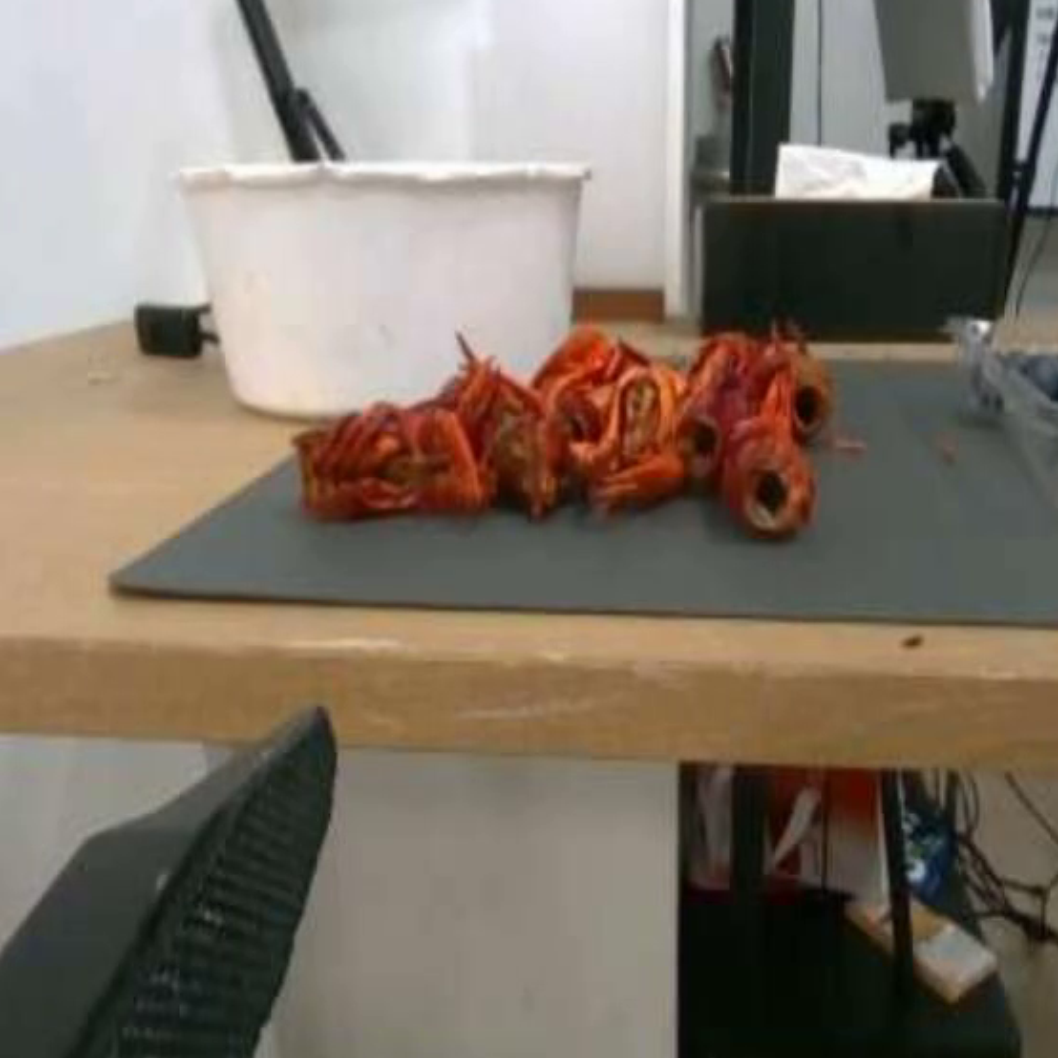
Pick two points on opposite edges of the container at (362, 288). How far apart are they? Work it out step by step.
Physical size ≈ 18.9 cm
Edges: (209, 292), (572, 284)
Size in pixels = √((572 − 209)² + (292 − 284)²) = 363 px
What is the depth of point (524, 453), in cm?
33.6
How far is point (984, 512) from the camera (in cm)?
33.4
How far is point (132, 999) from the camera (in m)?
0.078
